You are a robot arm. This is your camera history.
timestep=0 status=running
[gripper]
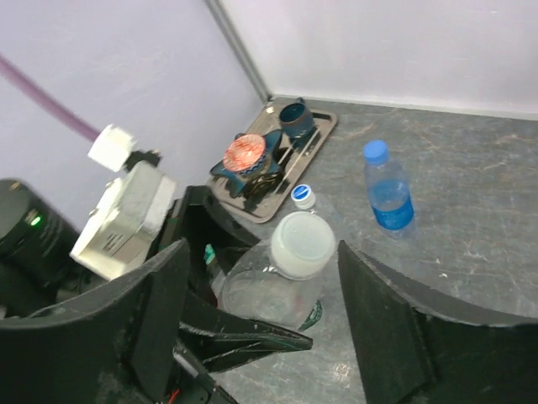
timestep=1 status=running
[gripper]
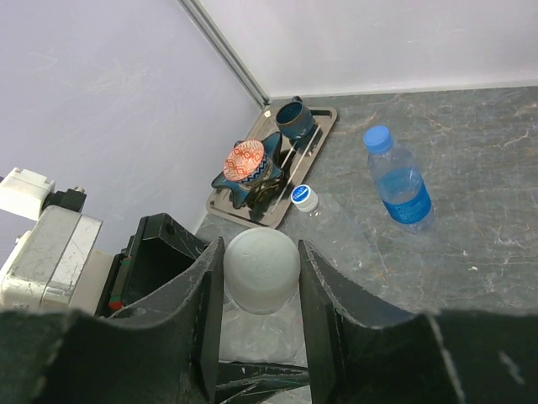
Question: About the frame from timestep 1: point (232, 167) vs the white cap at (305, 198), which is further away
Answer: Point (232, 167) is the more distant one.

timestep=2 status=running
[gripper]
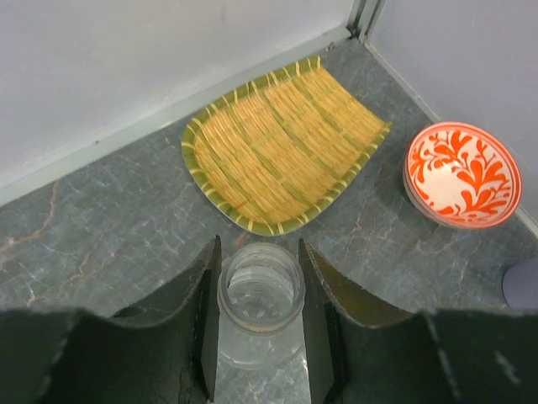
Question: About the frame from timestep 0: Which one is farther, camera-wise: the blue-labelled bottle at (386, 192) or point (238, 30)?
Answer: My answer is point (238, 30).

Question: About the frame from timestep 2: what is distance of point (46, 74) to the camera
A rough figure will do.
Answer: It's 29 centimetres away.

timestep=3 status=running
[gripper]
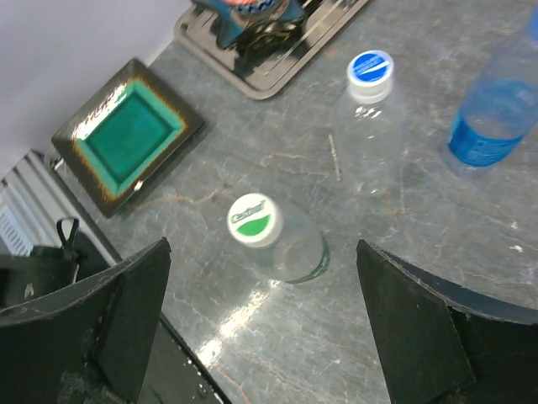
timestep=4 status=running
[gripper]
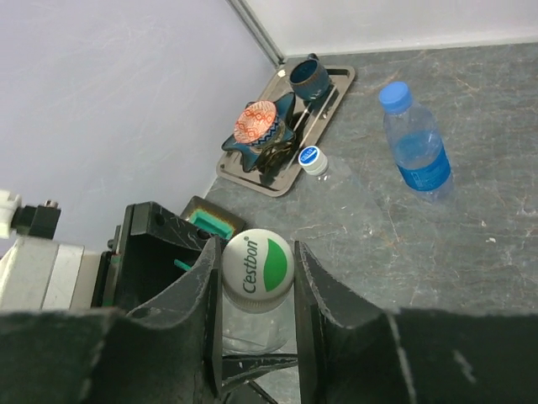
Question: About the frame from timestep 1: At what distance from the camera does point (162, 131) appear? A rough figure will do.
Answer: 81 centimetres, roughly.

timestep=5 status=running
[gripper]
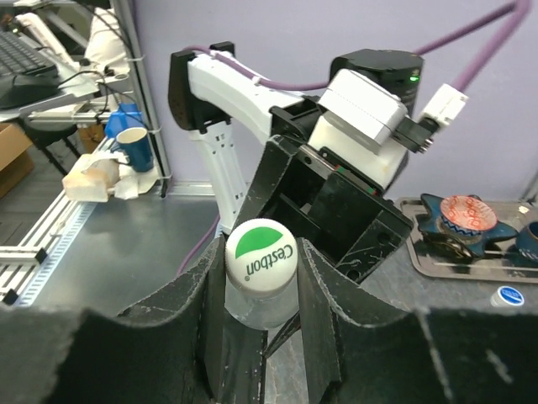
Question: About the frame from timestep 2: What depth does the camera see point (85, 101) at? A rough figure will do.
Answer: Approximately 34 centimetres.

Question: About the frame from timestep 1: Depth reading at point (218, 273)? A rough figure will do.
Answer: The depth is 12 centimetres.

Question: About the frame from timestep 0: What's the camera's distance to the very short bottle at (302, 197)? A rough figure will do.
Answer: About 47 centimetres from the camera.

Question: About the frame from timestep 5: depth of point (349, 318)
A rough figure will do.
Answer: It's about 7 centimetres away.

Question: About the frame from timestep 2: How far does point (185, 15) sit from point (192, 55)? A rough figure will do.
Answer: About 5 centimetres, straight-line.

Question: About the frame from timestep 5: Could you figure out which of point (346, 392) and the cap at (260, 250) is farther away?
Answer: It would be the cap at (260, 250).

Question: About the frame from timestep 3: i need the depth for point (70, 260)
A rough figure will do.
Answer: Close to 38 centimetres.

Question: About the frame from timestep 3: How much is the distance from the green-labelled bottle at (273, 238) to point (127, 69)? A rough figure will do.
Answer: I'd say 50 centimetres.

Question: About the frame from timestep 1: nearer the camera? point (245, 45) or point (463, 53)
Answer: Point (463, 53), it seems.

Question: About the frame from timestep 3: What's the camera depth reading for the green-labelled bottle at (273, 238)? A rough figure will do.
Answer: Approximately 20 centimetres.

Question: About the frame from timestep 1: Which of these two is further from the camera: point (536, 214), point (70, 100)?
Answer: That's point (70, 100).

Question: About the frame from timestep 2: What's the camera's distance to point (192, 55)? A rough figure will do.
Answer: The depth is 37 centimetres.

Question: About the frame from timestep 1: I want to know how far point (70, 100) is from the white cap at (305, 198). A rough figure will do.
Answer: Looks like 54 centimetres.

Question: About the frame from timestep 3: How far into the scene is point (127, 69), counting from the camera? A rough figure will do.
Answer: 56 centimetres, roughly.

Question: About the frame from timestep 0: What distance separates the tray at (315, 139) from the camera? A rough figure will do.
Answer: Looks like 83 centimetres.

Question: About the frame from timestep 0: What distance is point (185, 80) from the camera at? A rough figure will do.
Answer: 84 centimetres.

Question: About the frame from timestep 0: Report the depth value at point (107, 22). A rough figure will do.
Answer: I'd estimate 67 centimetres.

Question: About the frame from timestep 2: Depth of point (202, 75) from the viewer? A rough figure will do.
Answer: Roughly 40 centimetres.

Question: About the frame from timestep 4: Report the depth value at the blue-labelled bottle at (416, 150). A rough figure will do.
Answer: Roughly 41 centimetres.

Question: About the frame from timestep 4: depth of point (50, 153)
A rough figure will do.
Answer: I'd estimate 63 centimetres.

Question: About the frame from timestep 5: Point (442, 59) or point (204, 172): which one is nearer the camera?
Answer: Point (442, 59) sits closer.

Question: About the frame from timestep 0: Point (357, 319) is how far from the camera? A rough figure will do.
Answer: I'd say 11 centimetres.

